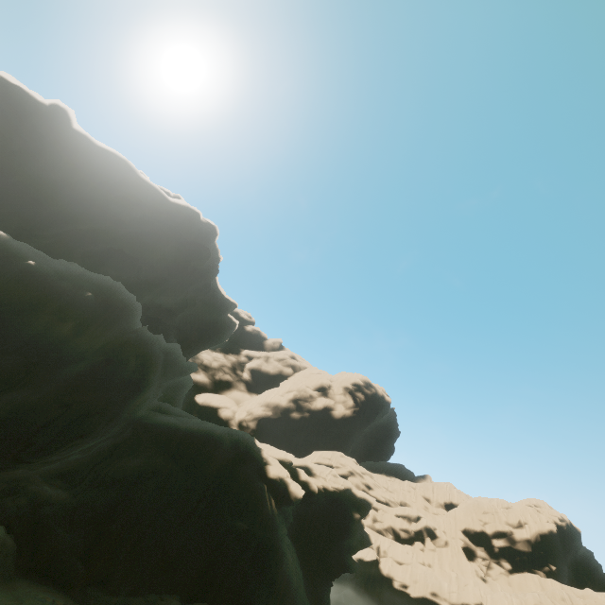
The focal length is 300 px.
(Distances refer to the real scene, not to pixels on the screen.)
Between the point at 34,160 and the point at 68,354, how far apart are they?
87.6 ft

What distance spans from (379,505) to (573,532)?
1221 inches

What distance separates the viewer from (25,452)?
14.0 m

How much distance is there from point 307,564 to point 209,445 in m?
15.2

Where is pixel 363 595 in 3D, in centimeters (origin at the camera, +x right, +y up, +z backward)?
(821, -3941, -4075)

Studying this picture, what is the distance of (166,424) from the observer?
67.3 ft

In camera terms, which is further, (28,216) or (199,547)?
(28,216)

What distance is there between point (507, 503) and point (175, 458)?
58452mm

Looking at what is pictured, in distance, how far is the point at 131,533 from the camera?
16.3m

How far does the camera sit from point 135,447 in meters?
19.5

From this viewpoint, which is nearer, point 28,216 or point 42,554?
point 42,554

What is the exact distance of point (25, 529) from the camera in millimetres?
13867

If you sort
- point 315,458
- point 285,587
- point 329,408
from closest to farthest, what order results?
1. point 285,587
2. point 315,458
3. point 329,408

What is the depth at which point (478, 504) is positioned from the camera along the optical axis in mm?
50656

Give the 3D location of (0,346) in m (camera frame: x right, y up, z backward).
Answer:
(-14.29, -2.08, -14.31)

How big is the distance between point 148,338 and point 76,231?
18.5 meters

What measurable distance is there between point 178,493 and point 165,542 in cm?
236

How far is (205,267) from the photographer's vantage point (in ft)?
154

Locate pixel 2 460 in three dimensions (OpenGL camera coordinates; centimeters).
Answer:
(-1353, -714, -1364)

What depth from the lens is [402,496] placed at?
192 feet

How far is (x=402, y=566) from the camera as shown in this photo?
40.4m

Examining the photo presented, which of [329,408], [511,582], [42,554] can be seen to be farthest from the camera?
[329,408]

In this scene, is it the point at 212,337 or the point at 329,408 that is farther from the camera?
the point at 329,408
